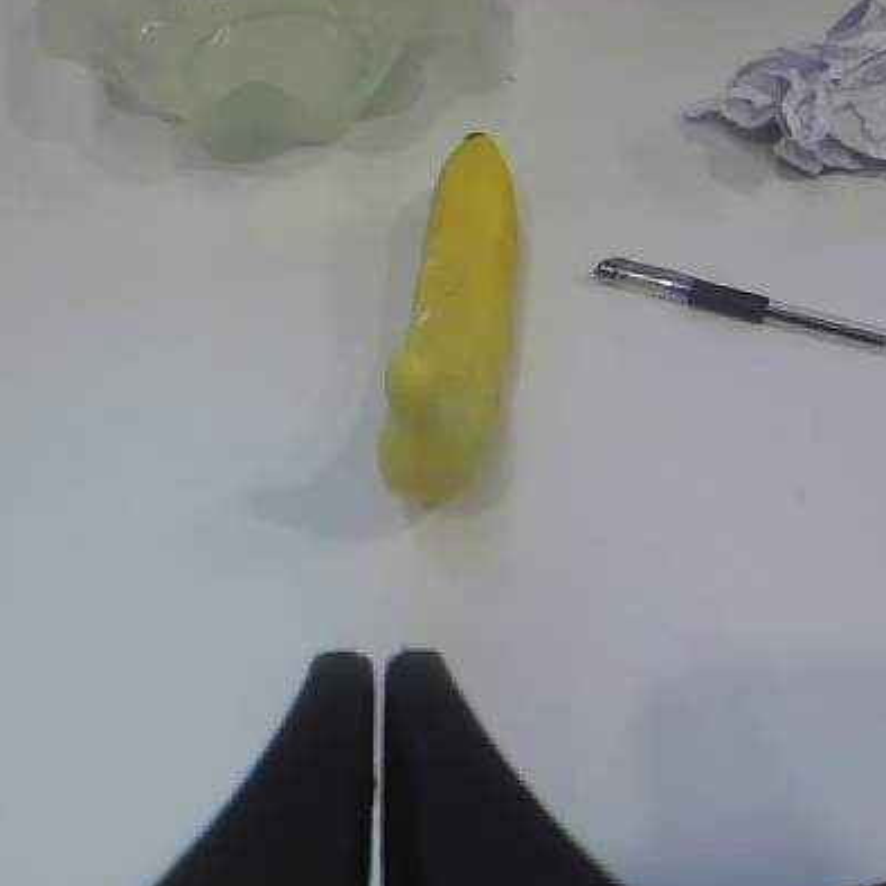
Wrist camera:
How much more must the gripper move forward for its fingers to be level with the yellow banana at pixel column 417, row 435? 0.208 metres
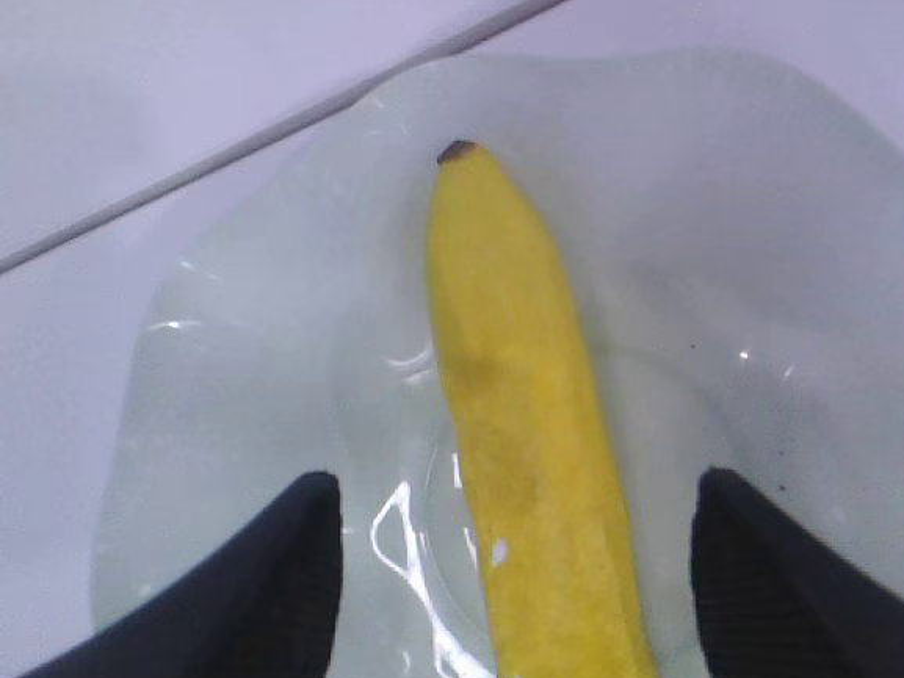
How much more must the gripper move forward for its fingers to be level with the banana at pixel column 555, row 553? 0.044 metres
